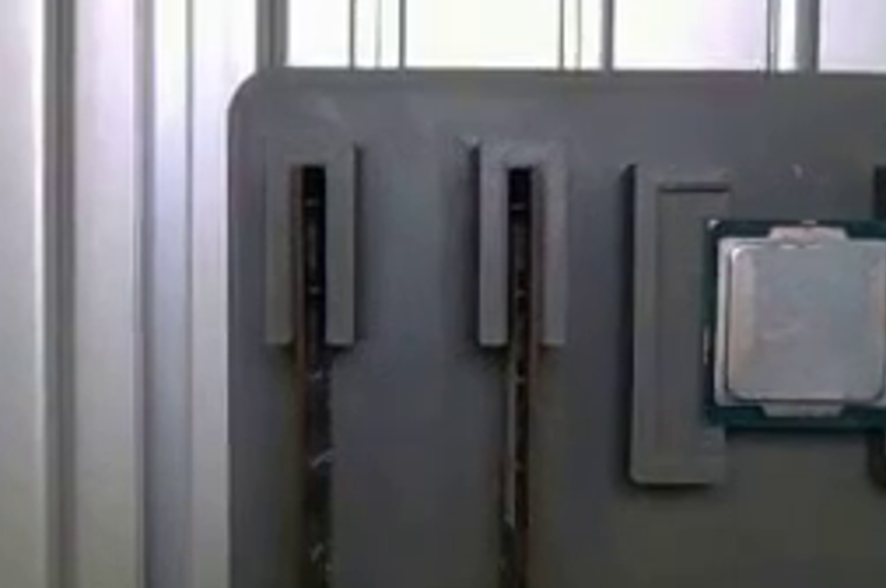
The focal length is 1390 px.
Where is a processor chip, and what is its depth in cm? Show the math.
Location: (810, 295)
Edge pixels: (807, 222), (807, 425)
Size in pixels = 425 − 222 = 203 px
Actual size ≈ 3.6 cm
Depth = focal length × actual size ÷ size in pixels = 1390 × 3.6 ÷ 203 = 24.7 cm
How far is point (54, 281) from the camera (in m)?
0.257
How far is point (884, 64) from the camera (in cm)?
25.8
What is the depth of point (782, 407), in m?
0.246
